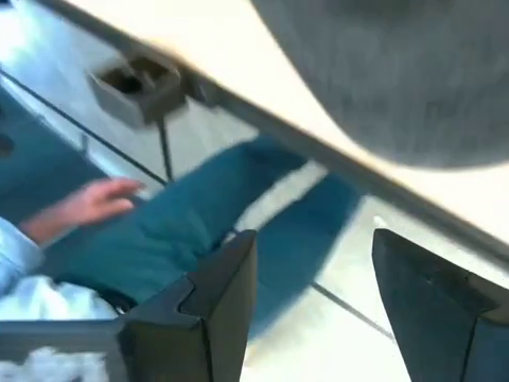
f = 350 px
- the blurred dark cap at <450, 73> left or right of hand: right
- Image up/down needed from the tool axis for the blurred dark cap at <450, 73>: up
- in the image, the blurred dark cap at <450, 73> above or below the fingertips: above
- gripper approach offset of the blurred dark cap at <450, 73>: 5.1 centimeters
